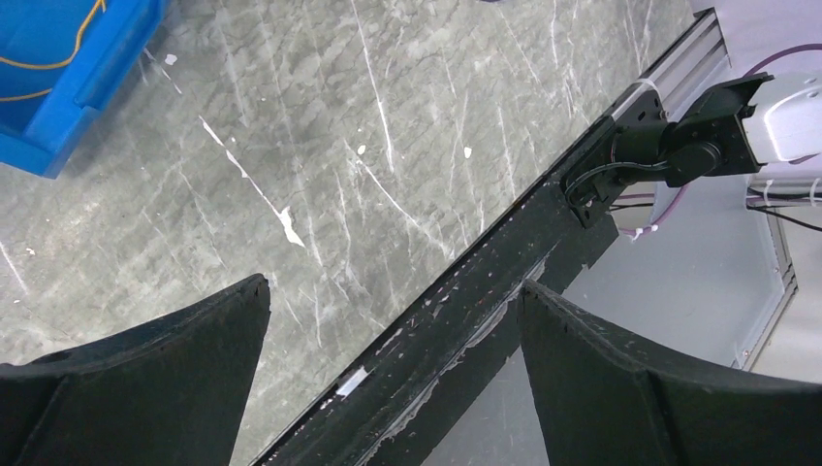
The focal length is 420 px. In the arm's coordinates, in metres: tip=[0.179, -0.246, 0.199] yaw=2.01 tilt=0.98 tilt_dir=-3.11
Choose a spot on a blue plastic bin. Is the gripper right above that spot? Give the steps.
Blue plastic bin: at (44, 121)
Going straight down, the gripper lands at: (274, 252)
Offset right in the image ≈ -0.121 m
Offset up in the image ≈ 0.069 m
Image right, in the arm's axes = (cos(yaw), sin(yaw)) = (cos(2.01), sin(2.01)) = (-0.425, 0.905)
Image up, in the arm's axes = (-sin(yaw), cos(yaw)) = (-0.905, -0.425)
Move = offset right * image right + offset up * image up = -0.121 * (-0.425, 0.905) + 0.069 * (-0.905, -0.425) = (-0.011, -0.139) m
Target = tip + move = (0.179, -0.246) + (-0.011, -0.139) = (0.168, -0.385) m
Length of the move = sqrt((-0.011)^2 + (-0.139)^2) = 0.139 m
Lined up (within 0.02 m)? 0.139 >= 0.02, so no
